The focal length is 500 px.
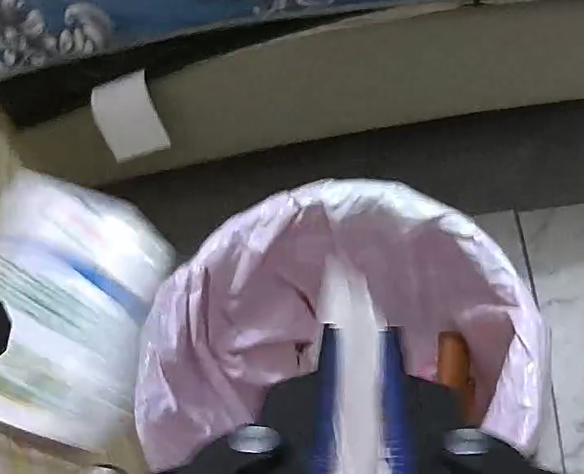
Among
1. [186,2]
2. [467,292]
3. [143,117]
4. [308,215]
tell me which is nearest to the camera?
[467,292]

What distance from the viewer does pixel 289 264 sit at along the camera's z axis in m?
0.396

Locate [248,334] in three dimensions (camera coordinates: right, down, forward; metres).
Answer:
(-0.037, 0.080, 0.409)

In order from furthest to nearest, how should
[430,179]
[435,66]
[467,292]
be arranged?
[430,179], [435,66], [467,292]

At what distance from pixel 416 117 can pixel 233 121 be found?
0.724ft

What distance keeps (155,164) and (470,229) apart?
1.496ft

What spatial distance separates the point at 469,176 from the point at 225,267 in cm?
43.4

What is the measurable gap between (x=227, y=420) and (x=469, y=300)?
0.678ft

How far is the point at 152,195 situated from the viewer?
85.5 cm

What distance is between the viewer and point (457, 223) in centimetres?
31.8

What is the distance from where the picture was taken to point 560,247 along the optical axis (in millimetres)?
566

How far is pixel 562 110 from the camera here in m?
0.684

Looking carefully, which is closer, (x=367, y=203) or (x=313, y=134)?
(x=367, y=203)

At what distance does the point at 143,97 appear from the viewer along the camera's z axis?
54.4 cm

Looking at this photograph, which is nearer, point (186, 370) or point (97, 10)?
point (186, 370)

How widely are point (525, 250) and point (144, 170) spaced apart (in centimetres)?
50.7

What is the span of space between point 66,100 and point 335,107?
0.334 meters

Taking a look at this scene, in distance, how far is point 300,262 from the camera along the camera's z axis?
0.398m

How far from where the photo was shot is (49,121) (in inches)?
23.04

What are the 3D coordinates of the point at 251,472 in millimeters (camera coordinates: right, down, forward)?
(-7, 37, 73)

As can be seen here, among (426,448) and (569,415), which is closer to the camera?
(426,448)

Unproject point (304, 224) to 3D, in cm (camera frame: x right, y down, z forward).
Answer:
(0.9, -0.9, 37.6)

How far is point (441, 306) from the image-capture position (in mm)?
388
